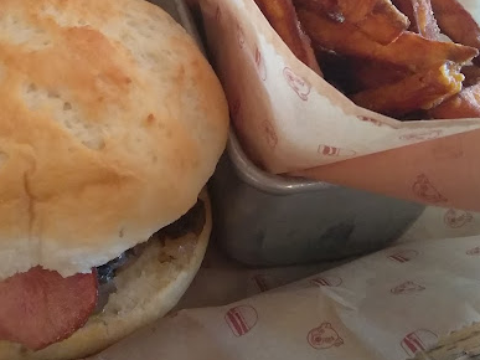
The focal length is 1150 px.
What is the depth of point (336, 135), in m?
0.30
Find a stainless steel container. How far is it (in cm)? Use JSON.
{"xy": [289, 202], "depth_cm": 34.0}
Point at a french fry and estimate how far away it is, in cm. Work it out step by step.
Location: (380, 52)
Edges: (304, 29), (468, 61)
Size in the image = √((468 - 304)² + (61 - 29)²) = 167 px
Real size ≈ 4.6 cm
Depth = focal length · real size / size in the image = 1150 · 4.6 / 167 = 31.7 cm
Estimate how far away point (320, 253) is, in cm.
36.8
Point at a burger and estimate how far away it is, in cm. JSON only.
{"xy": [21, 157], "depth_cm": 30.5}
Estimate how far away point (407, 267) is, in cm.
34.6
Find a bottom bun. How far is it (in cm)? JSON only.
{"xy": [101, 329], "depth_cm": 32.6}
